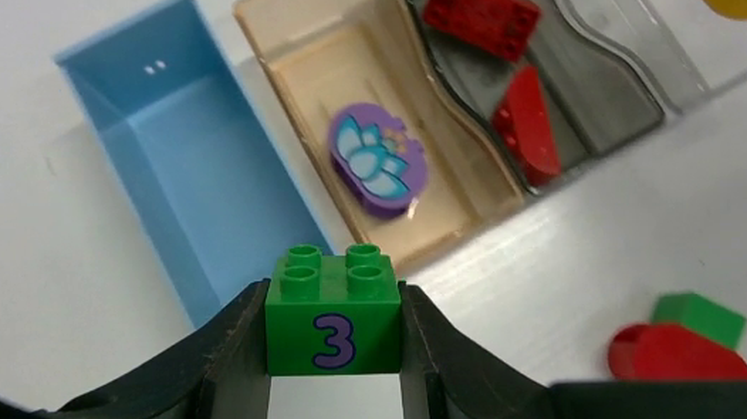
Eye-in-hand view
Hey, how wide's the purple rounded lego at pixel (379,162)?
1. 0.005 m
2. 0.010 m
3. 0.020 m
4. 0.041 m
4. 0.041 m
How far from the camera would you say the blue bin is?
1. 0.577 m
2. 0.325 m
2. 0.325 m
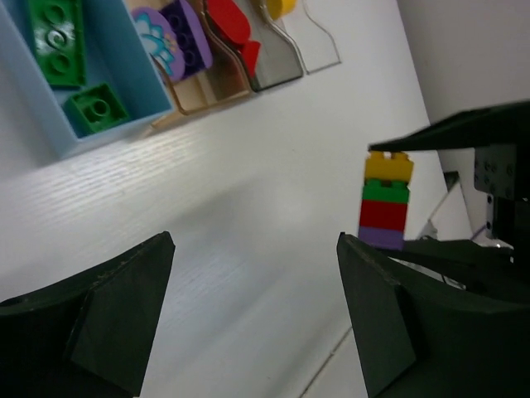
Hey, how wide's the yellow brick at pixel (394,167) (meters)?
0.016 m
How far from the camera would you say the blue container is?
1. 0.135 m
2. 0.256 m
2. 0.256 m
